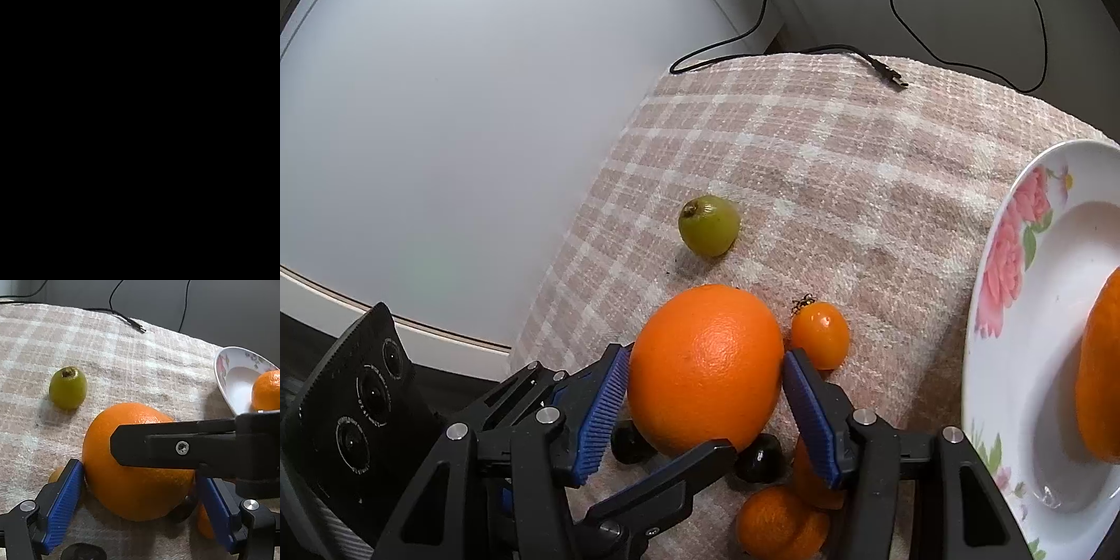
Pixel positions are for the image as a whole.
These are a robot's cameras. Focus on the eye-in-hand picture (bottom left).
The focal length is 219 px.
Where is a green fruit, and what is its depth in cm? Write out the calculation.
Pixel: (68, 393)
Edge pixels: (61, 410), (75, 366)
Span in pixels = √((75 − 61)² + (410 − 366)²) = 46 px
True span ≈ 3.6 cm
Depth = focal length × true span / span in pixels = 219 × 3.6 / 46 = 17.1 cm
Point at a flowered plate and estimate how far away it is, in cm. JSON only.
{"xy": [234, 379], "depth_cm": 25.8}
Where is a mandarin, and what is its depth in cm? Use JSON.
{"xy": [279, 392], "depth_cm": 20.0}
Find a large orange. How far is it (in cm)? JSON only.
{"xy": [134, 478], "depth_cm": 10.0}
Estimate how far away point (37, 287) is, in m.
0.463
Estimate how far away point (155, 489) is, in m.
0.101
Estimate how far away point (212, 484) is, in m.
0.093
